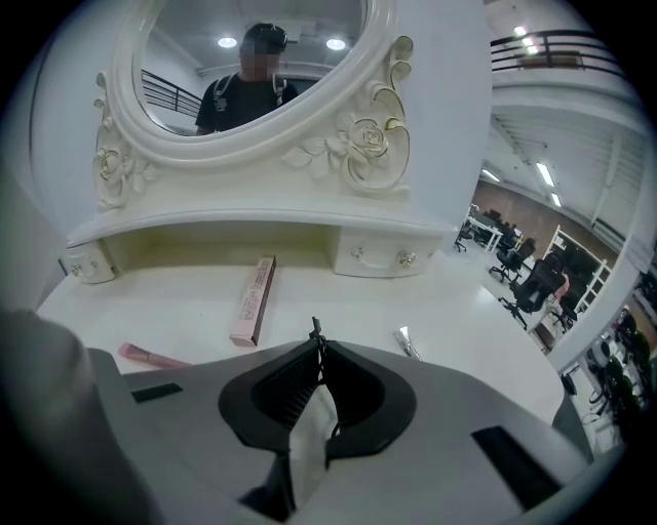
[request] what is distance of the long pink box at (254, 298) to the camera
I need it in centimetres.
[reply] around 14.2 cm
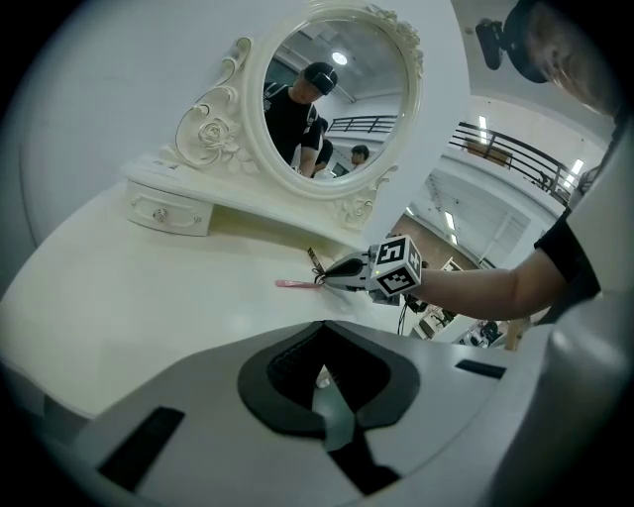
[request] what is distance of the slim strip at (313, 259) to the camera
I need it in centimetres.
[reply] around 43.5 cm
